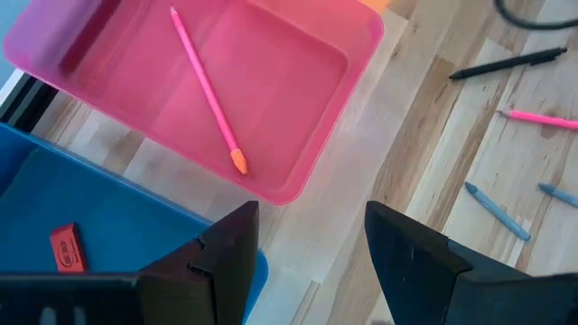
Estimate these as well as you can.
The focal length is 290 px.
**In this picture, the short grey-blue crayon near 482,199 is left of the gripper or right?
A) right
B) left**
A

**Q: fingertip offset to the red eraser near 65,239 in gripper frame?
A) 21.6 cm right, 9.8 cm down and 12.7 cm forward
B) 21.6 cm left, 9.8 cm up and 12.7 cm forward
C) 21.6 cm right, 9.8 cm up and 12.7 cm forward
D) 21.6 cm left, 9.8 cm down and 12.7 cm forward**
D

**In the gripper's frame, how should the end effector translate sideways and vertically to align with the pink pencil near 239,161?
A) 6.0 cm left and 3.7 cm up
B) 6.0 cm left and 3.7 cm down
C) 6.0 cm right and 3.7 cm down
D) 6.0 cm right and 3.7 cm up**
B

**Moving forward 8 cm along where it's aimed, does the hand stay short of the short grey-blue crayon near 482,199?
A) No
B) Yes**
B

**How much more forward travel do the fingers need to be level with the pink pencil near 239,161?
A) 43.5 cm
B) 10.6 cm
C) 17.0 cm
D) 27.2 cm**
C

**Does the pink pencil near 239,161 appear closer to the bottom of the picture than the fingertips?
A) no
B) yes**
A

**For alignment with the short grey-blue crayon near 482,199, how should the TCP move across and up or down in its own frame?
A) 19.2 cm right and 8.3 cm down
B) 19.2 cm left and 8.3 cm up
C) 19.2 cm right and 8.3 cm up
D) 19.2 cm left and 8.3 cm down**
A

